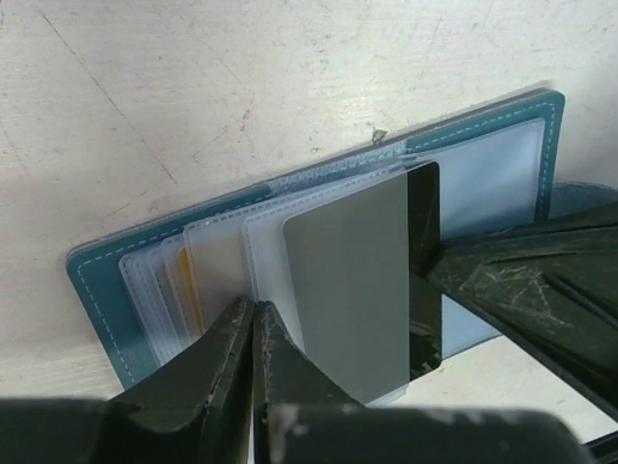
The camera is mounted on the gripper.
Input: How far is the spot at (536, 140) from me, looking through this camera?
Output: roughly 7.0 inches
Input: How far is the spot at (615, 356) from me, looking through this camera?
Output: roughly 6.4 inches
Input: How far is the tan card at pixel (188, 280) from me, looking through this camera?
Output: roughly 5.7 inches
Input: How far is the grey card at pixel (352, 293) from me, looking through this camera?
Output: roughly 6.7 inches
Input: How far is the open blue card holder at pixel (102, 282) from me, looking through this camera?
Output: roughly 5.3 inches
Input: How far is the spot at (120, 163) from me, looking through this camera?
Output: roughly 4.9 inches
